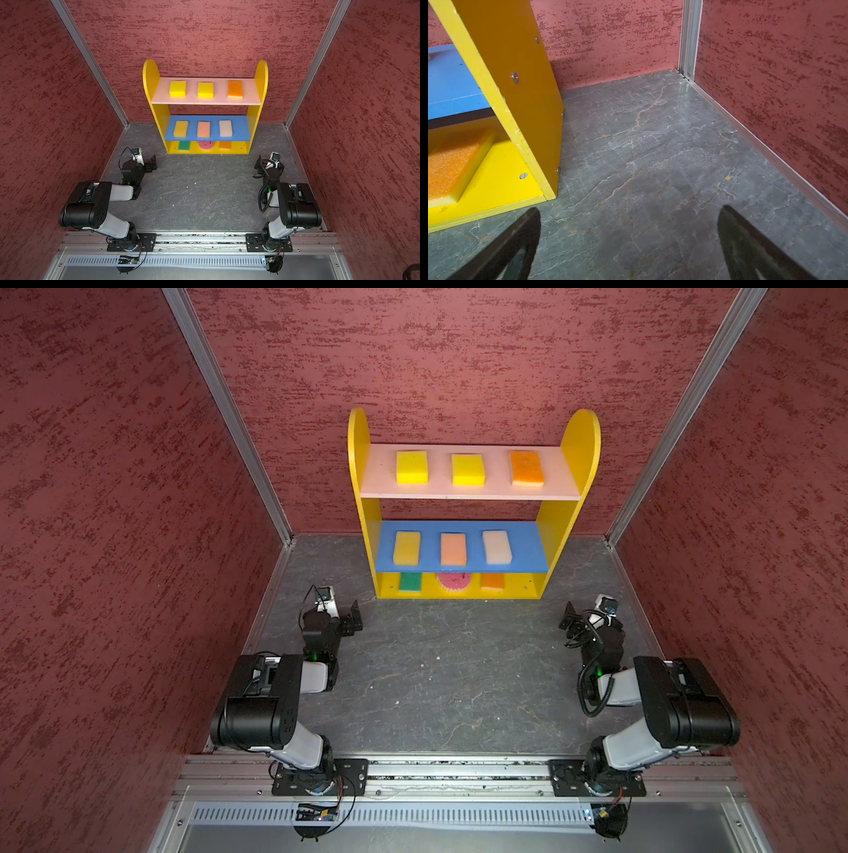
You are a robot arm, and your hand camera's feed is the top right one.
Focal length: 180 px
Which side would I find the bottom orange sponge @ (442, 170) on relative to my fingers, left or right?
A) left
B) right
A)

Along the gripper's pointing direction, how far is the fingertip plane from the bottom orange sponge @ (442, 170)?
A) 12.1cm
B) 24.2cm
A)

